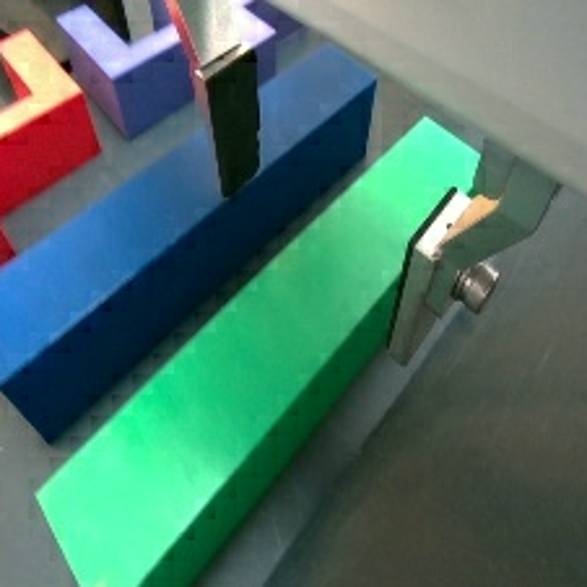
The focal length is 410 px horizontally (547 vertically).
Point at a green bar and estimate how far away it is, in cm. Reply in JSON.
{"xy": [237, 429], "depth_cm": 12.6}
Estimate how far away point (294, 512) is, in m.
0.15
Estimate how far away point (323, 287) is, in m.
0.15
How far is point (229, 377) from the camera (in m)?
0.13
